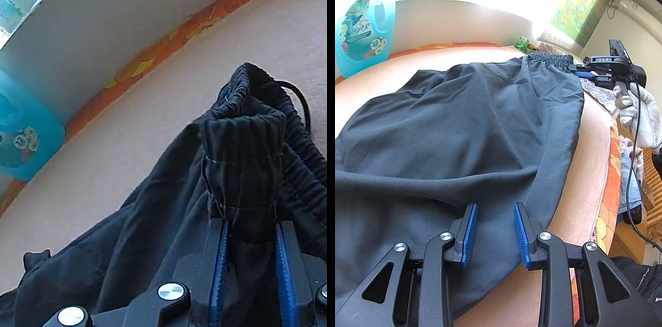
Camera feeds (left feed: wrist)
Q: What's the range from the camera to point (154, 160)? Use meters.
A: 0.328 m
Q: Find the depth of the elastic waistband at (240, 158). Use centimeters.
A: 10.8 cm
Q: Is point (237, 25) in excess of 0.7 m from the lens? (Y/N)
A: N
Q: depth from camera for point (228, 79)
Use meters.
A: 0.325 m
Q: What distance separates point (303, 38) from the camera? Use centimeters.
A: 28.5 cm
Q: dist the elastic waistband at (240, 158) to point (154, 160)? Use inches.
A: 8.8 in
